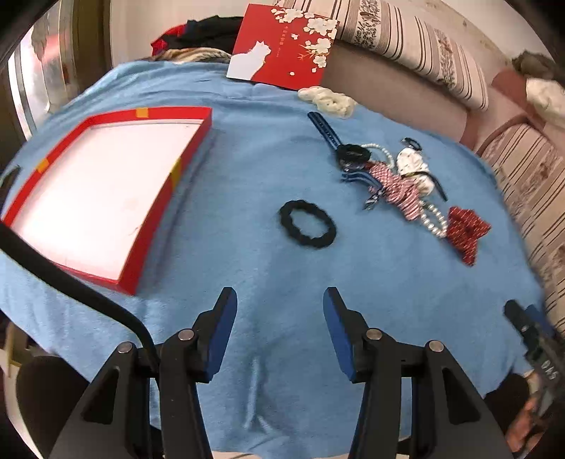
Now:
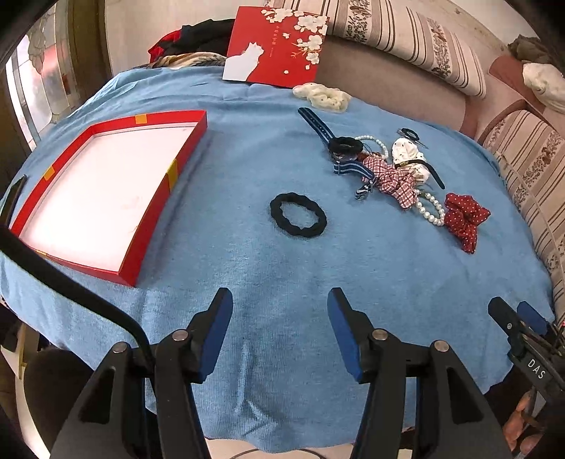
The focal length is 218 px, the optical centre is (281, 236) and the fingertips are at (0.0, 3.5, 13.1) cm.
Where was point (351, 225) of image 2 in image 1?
[359, 236]
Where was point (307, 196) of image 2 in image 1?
[315, 205]
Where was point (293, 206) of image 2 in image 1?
[302, 214]
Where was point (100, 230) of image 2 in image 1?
[97, 230]
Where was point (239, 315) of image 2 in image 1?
[248, 329]
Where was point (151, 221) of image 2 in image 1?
[153, 225]
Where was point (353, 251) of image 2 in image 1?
[361, 262]
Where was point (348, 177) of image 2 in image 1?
[355, 186]
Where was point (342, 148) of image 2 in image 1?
[350, 156]
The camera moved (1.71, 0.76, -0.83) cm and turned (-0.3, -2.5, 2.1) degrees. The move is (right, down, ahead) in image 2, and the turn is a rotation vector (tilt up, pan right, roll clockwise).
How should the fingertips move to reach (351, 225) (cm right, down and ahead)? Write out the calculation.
Match in image 1: (359, 236)
Lens distortion: small
Without the rotation = (359, 236) rotated by (0.3, 2.5, -2.1) degrees = (370, 232)
Disparity in x = 370 - 351 = 19 px
Pixels from centre = 370 - 281 = 89 px
Depth = (focal length * move right - pixels from centre * move ahead) / disparity = (218 * 1.71 - 89 * (-0.83)) / 19 = (372.78 - (-73.87)) / 19 = 446.65 / 19 = 23.5 cm
Right of the camera: about 7.9 cm
Down from the camera: about -1.2 cm
Offset = (right, down, depth) - fingertips = (7.9, -1.2, 23.5) - (0.0, 3.5, 13.1) = (7.9, -4.7, 10.4) cm
Between the fingers? no
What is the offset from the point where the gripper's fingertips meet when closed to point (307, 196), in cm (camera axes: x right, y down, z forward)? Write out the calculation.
Match in image 1: (315, 205)
Lens distortion: small
Without the rotation = (315, 205) rotated by (0.3, 2.5, -2.1) degrees = (324, 202)
Disparity in x = 324 - 307 = 17 px
Pixels from centre = 324 - 281 = 43 px
Depth = (focal length * move right - pixels from centre * move ahead) / disparity = (218 * 1.71 - 43 * (-0.83)) / 17 = (372.78 - (-35.69)) / 17 = 408.47 / 17 = 24.0 cm
Right of the camera = (x - centre x) * depth / focal length = (307 - 281) * 24.0 / 218 = 2.9 cm
Down from the camera = (y - centre y) * depth / focal length = (196 - 236) * 24.0 / 218 = -4.4 cm
Offset = (right, down, depth) - fingertips = (2.9, -4.4, 24.0) - (0.0, 3.5, 13.1) = (2.9, -7.9, 10.9) cm
Between the fingers? no
